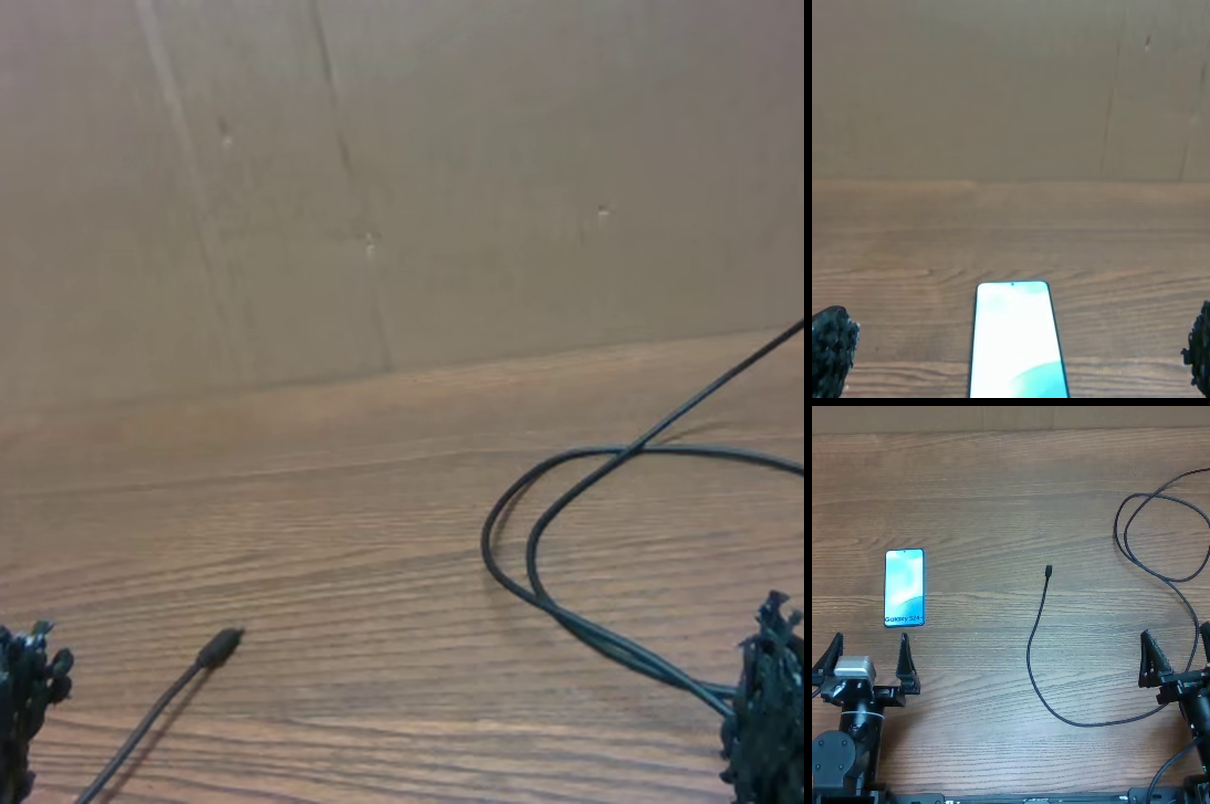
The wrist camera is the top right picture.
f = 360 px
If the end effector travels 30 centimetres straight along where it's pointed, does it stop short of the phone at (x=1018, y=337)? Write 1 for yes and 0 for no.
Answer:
0
